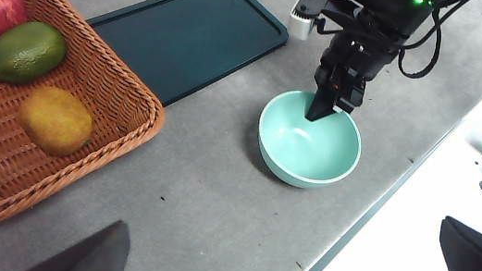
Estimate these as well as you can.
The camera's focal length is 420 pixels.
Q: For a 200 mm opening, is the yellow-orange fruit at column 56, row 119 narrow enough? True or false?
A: true
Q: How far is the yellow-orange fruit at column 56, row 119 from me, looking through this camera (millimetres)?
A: 402 mm
